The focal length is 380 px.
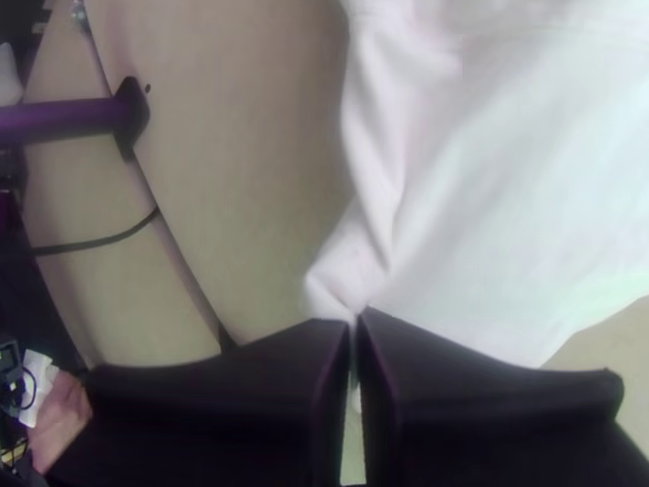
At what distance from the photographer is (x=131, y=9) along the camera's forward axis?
232 mm

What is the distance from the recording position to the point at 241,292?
0.243 m

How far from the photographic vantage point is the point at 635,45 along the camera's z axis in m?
0.099

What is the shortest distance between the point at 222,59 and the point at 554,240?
20.0cm

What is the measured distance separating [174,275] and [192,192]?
0.074 meters

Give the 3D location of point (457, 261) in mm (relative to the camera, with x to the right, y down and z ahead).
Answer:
(54, 8, 148)

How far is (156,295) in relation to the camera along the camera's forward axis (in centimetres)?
30.1

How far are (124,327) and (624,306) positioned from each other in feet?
1.376

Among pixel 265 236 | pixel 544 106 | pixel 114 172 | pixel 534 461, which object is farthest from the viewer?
pixel 114 172

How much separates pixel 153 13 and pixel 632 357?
1.204 feet

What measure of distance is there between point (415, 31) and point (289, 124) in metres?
0.082

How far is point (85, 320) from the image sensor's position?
0.427 metres

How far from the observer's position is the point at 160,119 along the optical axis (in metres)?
0.240

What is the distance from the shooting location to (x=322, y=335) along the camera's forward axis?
7.8cm

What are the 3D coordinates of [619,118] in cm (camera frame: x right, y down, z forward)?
(11.5, -4.7, 10.9)

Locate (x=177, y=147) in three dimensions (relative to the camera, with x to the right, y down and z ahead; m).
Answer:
(-0.101, -0.063, 0.238)

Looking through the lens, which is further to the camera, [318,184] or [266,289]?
[266,289]

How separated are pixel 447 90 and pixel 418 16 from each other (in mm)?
38

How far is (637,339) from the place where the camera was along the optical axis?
0.131 metres

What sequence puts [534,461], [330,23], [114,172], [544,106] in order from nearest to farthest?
[534,461] → [544,106] → [330,23] → [114,172]

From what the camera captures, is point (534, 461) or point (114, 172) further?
point (114, 172)

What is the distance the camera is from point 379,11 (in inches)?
5.30

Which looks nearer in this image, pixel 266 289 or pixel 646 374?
pixel 646 374
